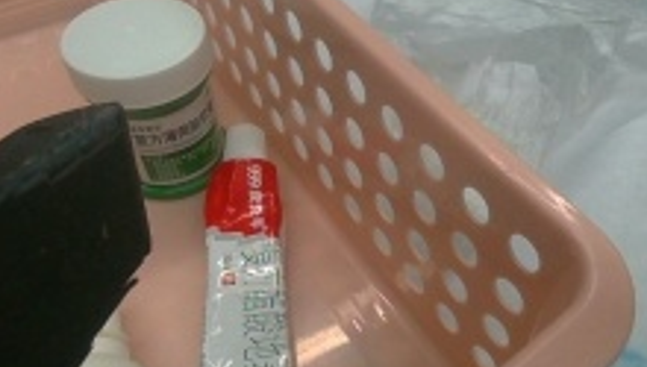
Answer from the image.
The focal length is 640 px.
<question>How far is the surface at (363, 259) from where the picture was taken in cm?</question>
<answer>20.1</answer>
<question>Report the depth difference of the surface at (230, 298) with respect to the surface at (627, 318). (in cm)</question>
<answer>8.3</answer>
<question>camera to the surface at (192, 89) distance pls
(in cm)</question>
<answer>19.7</answer>
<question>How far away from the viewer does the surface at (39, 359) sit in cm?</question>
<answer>7.0</answer>
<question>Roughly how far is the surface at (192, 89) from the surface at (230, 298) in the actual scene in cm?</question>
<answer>6.2</answer>
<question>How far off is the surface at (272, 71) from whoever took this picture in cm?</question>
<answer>20.3</answer>
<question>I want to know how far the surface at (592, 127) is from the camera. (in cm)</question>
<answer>23.5</answer>
